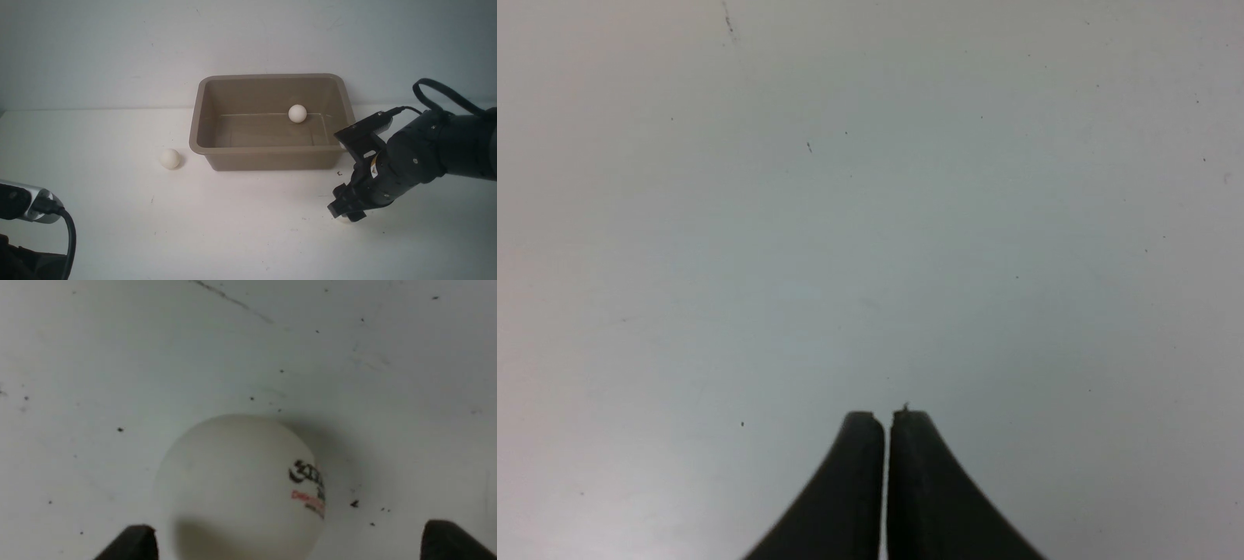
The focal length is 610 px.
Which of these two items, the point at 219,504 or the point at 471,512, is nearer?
the point at 219,504

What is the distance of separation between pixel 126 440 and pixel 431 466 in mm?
83

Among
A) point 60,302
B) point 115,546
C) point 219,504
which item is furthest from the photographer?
point 60,302

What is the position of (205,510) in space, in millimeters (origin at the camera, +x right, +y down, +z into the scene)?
(-9, 19, 129)

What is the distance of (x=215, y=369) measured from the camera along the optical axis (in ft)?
0.54

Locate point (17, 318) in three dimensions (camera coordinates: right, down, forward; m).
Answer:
(-0.059, -0.026, 0.160)

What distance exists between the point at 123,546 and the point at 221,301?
0.08m

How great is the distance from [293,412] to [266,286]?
3.5 cm

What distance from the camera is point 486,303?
6.58 inches

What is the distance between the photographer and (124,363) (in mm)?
162

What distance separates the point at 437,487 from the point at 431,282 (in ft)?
0.18

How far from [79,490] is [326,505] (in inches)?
2.60

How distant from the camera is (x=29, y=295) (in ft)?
0.52

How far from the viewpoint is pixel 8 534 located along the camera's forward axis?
16.2 cm

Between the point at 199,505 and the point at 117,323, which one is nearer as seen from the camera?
the point at 199,505

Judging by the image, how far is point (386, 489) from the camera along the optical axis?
0.551 ft

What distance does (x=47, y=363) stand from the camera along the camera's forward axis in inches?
6.33

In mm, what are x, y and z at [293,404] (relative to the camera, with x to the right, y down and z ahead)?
(12, -4, 165)

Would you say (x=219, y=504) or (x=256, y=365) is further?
(x=256, y=365)

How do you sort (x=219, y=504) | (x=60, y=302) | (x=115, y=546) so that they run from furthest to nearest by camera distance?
(x=60, y=302)
(x=219, y=504)
(x=115, y=546)

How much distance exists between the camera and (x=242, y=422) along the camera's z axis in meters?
0.14

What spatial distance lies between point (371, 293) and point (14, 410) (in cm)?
9.9

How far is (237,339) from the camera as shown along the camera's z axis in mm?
163
